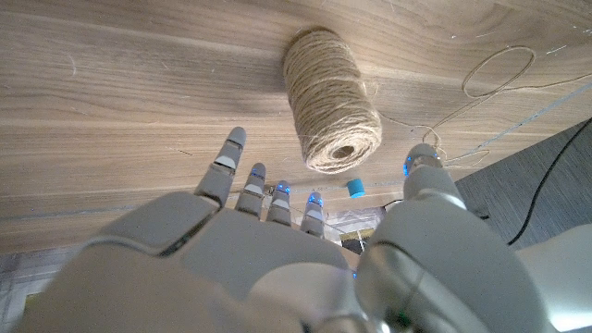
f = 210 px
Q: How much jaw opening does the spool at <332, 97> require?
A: Around 6.3 centimeters.
